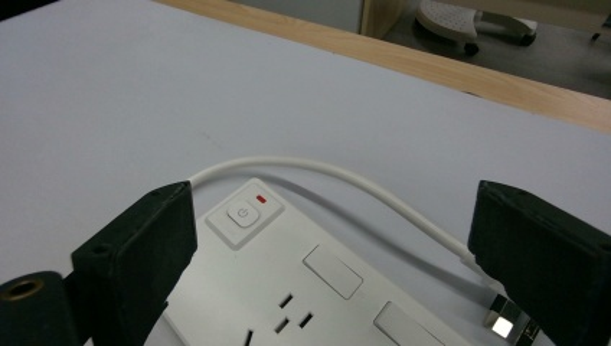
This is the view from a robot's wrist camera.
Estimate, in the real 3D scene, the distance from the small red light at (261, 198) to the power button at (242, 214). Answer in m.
0.015

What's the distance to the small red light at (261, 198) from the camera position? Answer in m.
0.183

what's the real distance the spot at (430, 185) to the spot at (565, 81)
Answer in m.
1.620

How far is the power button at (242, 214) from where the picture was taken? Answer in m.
0.176

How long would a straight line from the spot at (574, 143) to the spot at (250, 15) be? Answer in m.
0.410

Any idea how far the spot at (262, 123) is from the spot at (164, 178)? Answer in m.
0.090

